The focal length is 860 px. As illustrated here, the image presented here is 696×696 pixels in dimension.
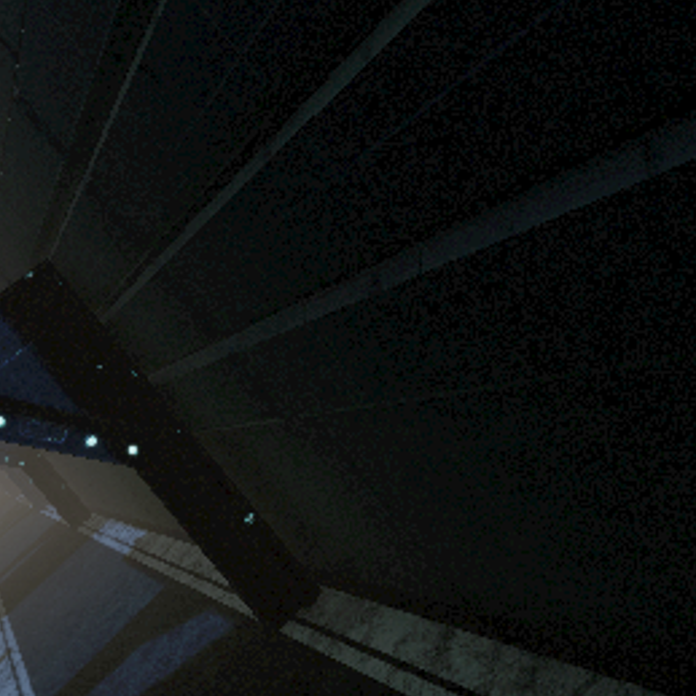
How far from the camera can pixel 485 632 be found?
7.50 metres

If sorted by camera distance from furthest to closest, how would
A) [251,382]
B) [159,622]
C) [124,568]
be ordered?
[124,568] → [159,622] → [251,382]

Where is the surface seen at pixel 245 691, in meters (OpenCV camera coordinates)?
(-1.15, 3.56, 9.48)

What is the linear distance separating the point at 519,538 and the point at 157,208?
3368 millimetres

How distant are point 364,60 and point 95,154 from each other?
3.54 metres

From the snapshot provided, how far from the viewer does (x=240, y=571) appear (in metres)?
10.1

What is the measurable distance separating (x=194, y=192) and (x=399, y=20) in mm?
2710

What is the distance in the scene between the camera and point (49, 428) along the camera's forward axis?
30.7ft

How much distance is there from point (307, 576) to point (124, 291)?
389 centimetres

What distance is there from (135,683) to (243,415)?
5.78 metres

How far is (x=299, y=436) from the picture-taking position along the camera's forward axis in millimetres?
7959

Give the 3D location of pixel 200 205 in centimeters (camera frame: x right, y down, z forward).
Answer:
(-110, -104, 608)

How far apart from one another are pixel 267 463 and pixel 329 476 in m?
1.37

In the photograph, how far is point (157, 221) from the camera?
629cm

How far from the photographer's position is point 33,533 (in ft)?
107

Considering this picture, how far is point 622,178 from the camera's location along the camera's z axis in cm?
304

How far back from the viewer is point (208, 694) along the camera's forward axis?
1005 centimetres

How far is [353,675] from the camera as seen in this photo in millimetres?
8308

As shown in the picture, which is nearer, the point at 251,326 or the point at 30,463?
the point at 251,326

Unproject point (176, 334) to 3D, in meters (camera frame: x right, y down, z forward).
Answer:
(-1.62, -0.14, 7.84)

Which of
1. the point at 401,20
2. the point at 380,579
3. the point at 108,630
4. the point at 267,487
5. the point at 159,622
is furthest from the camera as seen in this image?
the point at 108,630

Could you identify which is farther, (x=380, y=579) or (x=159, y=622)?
(x=159, y=622)
